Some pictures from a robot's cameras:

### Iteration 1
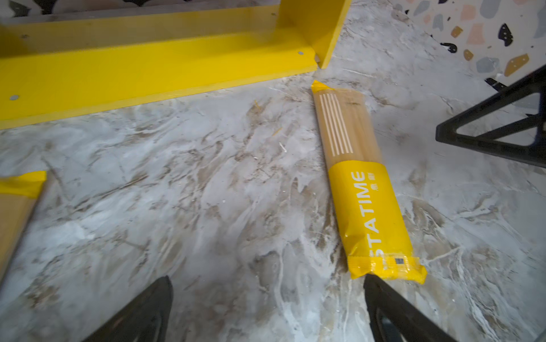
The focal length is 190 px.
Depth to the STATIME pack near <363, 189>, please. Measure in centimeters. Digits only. 22.4

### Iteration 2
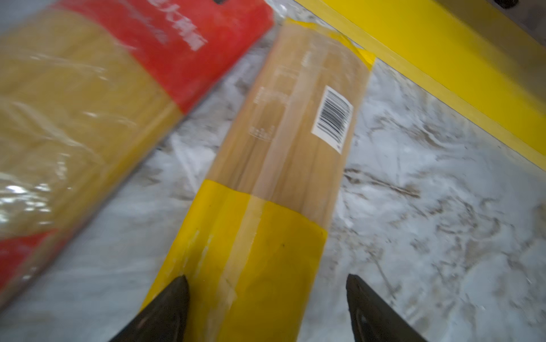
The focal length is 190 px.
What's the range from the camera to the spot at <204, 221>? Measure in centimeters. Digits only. 9.9
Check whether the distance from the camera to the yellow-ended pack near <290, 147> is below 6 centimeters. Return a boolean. False
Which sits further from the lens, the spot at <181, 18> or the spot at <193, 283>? spot at <181, 18>
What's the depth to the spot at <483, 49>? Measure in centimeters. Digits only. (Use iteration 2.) 23.5
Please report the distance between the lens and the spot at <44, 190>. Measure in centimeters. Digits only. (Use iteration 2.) 8.5
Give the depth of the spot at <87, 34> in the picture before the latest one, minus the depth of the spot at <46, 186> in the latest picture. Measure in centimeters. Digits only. 23.2
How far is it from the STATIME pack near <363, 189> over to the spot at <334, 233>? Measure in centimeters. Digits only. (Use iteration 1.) 5.9
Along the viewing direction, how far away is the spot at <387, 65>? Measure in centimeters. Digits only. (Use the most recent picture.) 20.1
